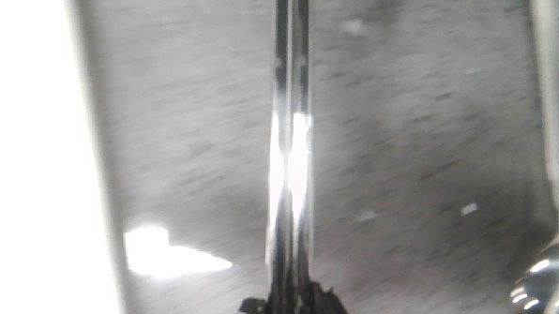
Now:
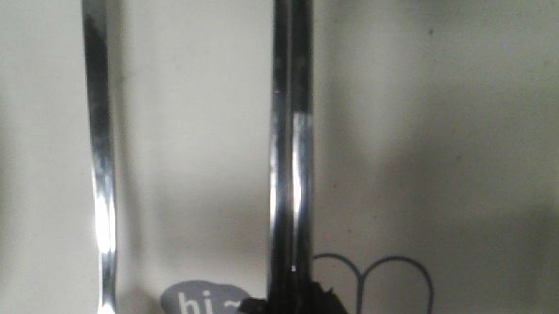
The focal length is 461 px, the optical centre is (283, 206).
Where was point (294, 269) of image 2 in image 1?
moved
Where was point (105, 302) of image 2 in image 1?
out of view
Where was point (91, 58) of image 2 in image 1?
out of view
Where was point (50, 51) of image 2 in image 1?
out of view
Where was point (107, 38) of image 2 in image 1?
out of view
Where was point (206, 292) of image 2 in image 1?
out of view
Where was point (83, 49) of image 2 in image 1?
out of view
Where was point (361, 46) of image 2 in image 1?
out of view
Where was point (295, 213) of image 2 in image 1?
moved
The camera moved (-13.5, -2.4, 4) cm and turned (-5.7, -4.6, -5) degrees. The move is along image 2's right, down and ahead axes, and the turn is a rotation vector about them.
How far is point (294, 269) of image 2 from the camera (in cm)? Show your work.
In image 1: it moved, so can't triangulate
Depth: about 11.7 cm
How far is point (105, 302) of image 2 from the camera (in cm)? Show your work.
In image 1: out of view, so can't triangulate
Depth: about 14.7 cm
